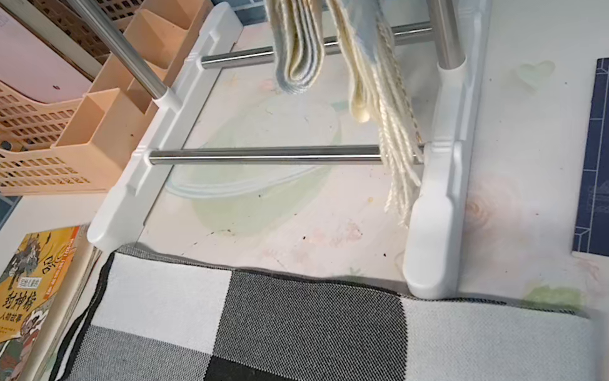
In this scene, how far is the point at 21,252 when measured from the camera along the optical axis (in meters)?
0.583

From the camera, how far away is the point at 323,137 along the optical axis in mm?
475

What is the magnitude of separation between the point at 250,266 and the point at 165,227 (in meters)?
0.140

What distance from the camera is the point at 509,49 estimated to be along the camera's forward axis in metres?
0.437

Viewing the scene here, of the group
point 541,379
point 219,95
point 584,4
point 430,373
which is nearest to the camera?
point 541,379

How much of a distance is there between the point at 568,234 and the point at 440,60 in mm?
167

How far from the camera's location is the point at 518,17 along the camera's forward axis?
455mm

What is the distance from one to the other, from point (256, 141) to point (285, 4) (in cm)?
28.7

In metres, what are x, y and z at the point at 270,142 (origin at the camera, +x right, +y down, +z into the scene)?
(-0.040, -0.053, 0.506)

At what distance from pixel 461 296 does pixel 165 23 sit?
0.546 m

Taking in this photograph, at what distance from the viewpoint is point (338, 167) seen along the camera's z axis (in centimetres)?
44.4

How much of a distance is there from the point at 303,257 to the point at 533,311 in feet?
0.640

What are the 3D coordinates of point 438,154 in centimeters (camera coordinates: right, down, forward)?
(11.1, -2.8, 34.7)

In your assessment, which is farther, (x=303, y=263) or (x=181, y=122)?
(x=181, y=122)

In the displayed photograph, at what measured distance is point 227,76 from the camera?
24.30 inches

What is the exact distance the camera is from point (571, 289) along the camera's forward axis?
29.8 cm

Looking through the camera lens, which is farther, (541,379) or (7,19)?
(7,19)

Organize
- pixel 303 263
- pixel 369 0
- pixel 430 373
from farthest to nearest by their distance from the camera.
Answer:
pixel 303 263, pixel 430 373, pixel 369 0

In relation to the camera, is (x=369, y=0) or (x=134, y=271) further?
(x=134, y=271)

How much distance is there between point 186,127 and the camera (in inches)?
22.38

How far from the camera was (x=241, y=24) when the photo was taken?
66.7 cm

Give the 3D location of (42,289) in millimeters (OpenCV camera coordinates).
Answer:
(-309, 110, 498)

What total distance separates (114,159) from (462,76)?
1.321 feet
